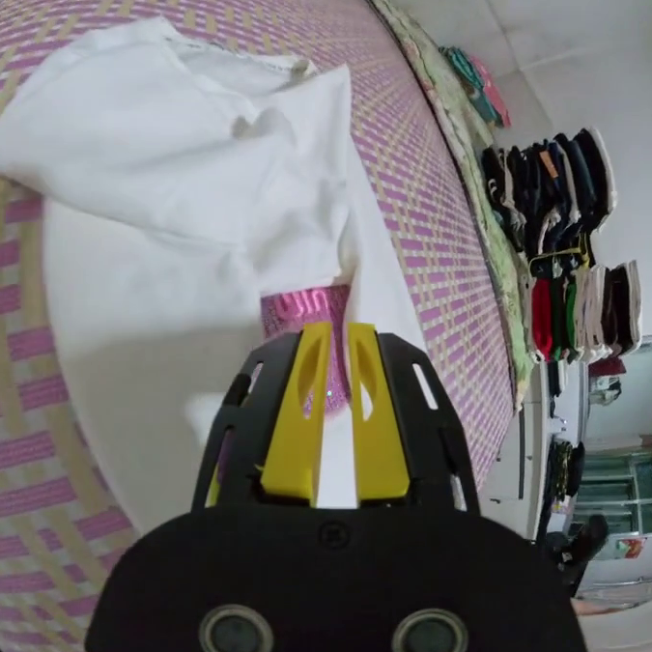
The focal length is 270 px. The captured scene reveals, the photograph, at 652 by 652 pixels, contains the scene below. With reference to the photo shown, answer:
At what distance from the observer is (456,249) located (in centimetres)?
55.2

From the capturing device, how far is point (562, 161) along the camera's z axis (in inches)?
24.33

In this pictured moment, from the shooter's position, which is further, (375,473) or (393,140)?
(393,140)

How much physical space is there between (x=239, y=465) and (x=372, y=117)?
54.3 centimetres

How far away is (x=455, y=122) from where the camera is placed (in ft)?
2.344

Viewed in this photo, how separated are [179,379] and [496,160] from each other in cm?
108.3

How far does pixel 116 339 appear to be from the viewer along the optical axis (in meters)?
0.136

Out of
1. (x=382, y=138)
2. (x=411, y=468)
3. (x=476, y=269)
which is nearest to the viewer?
(x=411, y=468)

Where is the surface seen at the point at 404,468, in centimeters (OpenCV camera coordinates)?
(2.0, 3.8, 6.5)

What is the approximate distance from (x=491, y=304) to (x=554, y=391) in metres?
1.583

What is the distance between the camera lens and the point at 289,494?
6.2 cm

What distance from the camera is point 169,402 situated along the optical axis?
155 mm

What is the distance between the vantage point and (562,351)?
2.287 ft

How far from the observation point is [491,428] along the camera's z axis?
556mm

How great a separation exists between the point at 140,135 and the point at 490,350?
0.757 metres

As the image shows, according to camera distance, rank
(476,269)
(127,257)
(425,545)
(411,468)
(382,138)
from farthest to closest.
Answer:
1. (476,269)
2. (382,138)
3. (127,257)
4. (411,468)
5. (425,545)

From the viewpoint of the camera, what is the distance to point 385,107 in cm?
45.3

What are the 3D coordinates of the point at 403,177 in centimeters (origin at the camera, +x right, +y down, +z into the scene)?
(13.6, -26.8, 43.4)

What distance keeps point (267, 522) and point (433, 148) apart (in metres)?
0.820

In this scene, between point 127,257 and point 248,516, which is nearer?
point 248,516

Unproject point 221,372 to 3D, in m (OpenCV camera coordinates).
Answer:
(-0.072, 0.032, 0.179)

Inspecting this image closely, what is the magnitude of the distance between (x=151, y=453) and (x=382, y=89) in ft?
2.395
